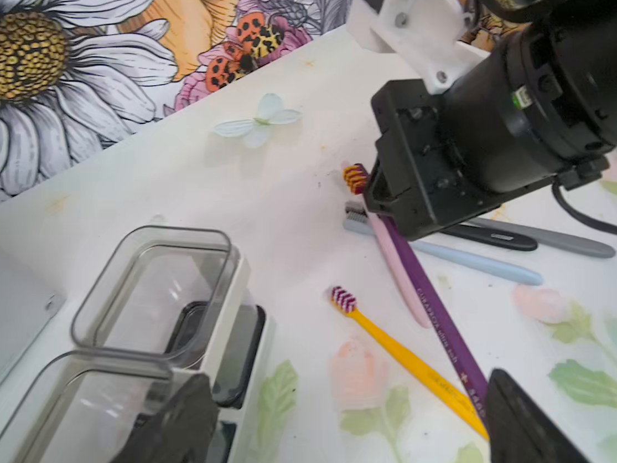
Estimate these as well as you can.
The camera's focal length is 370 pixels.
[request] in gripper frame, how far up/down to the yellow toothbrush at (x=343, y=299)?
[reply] down: 0.132 meters
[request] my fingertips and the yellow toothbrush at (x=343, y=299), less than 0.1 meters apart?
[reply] no
